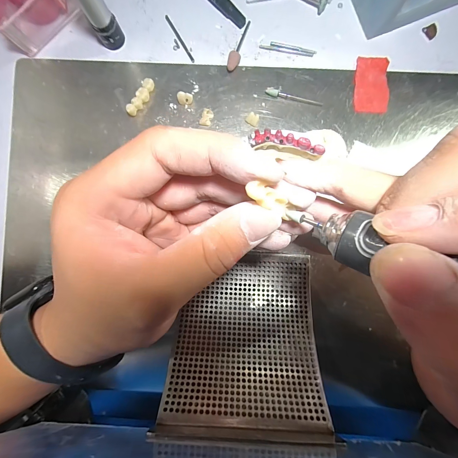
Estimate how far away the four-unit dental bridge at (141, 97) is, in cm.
19.3
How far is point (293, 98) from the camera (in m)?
0.191
